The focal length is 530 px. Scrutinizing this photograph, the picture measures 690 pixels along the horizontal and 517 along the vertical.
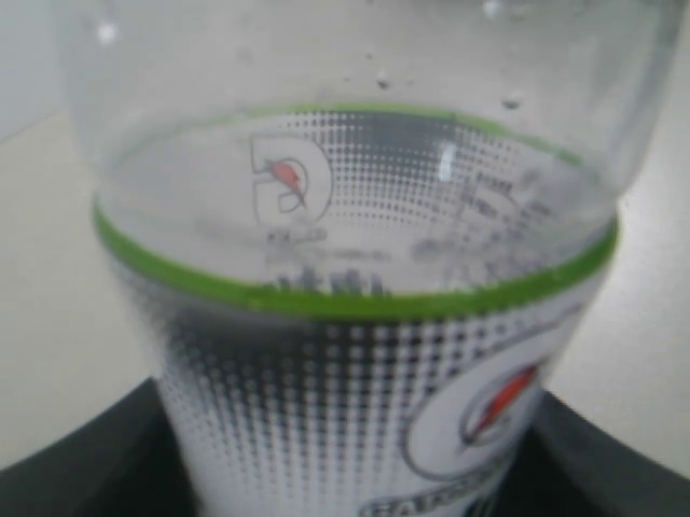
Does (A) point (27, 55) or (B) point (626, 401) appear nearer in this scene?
(B) point (626, 401)

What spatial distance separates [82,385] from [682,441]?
0.23 meters

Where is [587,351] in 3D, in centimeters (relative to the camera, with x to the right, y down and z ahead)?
(9.6, 4.6, 21.1)

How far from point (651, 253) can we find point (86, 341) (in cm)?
26.5

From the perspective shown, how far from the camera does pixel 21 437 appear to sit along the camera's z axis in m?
0.21

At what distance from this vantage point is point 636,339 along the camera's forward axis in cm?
21.3

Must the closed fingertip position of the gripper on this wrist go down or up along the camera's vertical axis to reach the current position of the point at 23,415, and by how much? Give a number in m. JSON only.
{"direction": "down", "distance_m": 0.041}

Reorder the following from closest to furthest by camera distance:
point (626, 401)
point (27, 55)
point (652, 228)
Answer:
point (626, 401) < point (652, 228) < point (27, 55)

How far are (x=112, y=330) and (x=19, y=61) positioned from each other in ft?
0.87

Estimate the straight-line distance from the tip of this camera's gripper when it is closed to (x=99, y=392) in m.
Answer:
0.15

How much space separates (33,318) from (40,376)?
4.1cm

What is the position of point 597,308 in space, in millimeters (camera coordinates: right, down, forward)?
(109, 32, 229)

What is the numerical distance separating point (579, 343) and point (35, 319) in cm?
24.8

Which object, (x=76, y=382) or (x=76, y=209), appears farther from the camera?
(x=76, y=209)

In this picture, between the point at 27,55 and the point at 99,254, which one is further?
the point at 27,55

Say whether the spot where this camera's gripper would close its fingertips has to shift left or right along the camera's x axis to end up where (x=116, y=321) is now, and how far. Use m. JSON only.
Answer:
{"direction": "left", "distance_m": 0.109}

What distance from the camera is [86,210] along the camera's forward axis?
0.33 m

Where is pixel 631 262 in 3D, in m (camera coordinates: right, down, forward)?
(0.134, 0.013, 0.248)

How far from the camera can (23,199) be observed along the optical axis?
13.94 inches

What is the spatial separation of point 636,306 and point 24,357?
0.882 feet

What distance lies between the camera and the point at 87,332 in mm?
249

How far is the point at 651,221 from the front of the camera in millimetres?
270

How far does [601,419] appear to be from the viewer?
0.19 m

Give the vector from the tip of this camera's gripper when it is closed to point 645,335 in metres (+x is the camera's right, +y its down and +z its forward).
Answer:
(0.119, 0.009, 0.094)

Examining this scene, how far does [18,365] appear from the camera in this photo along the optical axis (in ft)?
0.78

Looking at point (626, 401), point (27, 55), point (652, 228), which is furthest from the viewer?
point (27, 55)

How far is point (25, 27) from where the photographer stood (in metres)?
0.39
